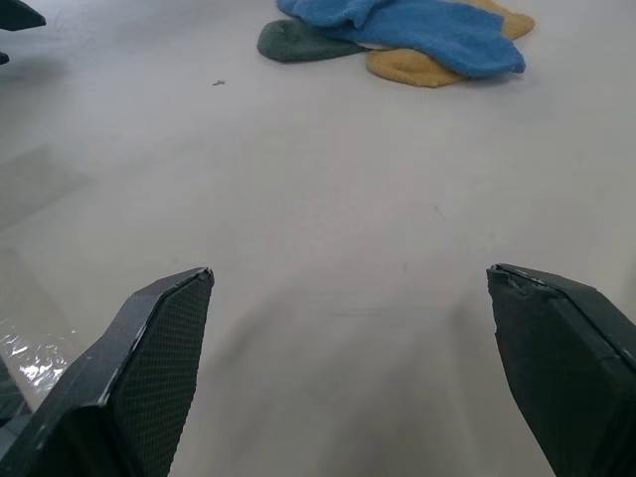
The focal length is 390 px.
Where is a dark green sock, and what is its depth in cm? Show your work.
Location: (285, 40)
Edge pixels: (258, 41), (345, 41)
Size in pixels = 345 - 258 = 87 px
Physical size ≈ 6.6 cm
Depth = focal length · physical size / size in pixels = 390 · 6.6 / 87 = 29.6 cm
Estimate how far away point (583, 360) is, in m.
0.063
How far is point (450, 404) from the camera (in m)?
0.112
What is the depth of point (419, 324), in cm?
13.6
